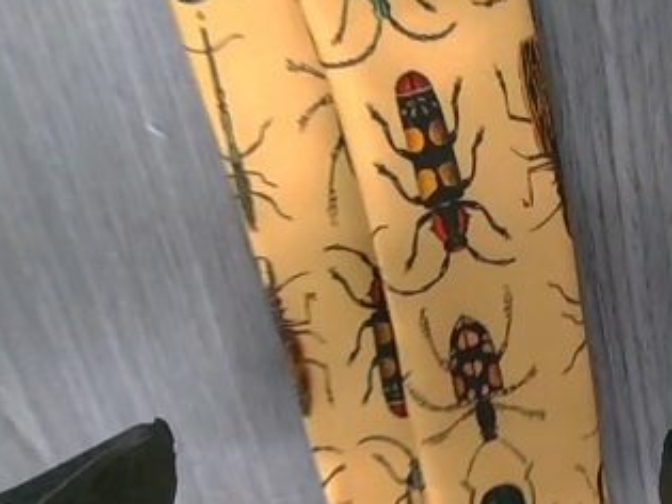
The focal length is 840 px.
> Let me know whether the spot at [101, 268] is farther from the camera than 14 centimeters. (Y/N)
Y
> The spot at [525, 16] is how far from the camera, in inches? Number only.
5.6
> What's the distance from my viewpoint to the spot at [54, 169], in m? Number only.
0.172
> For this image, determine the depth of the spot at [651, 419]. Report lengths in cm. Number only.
16.5
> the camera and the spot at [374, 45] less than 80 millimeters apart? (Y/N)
N
